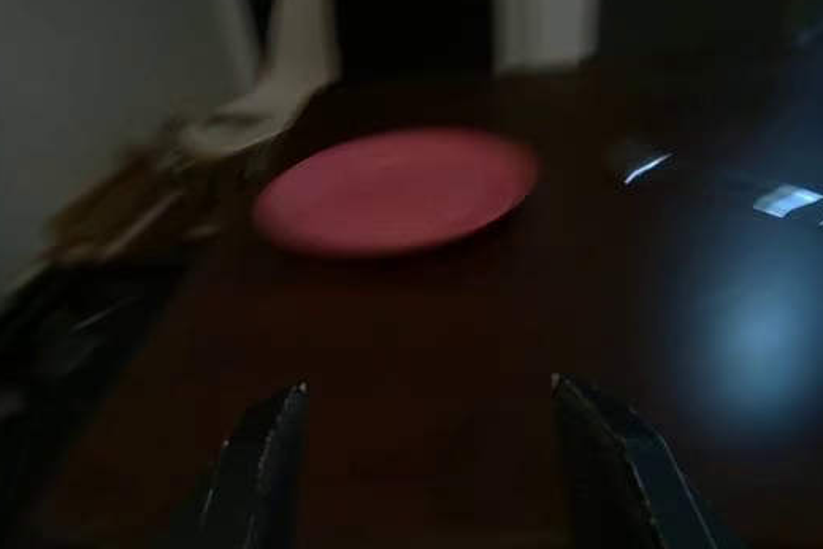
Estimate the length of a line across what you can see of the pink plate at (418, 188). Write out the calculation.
Actual size ≈ 22.8 cm
Edges: (254, 217), (537, 168)
Size in the image = sqrt((537 - 254)^2 + (217 - 168)^2) = 287 px
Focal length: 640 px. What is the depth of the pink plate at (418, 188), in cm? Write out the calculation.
Distance from the camera = focal length * actual size / size in the image = 640 * 22.8 / 287 = 50.8 cm
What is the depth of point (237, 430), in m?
0.091
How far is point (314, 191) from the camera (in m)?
0.538
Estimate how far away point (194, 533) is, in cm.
7.2
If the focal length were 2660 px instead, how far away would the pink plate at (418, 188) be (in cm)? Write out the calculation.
Distance from the camera = focal length * actual size / size in the image = 2660 * 22.8 / 287 = 211.3 cm
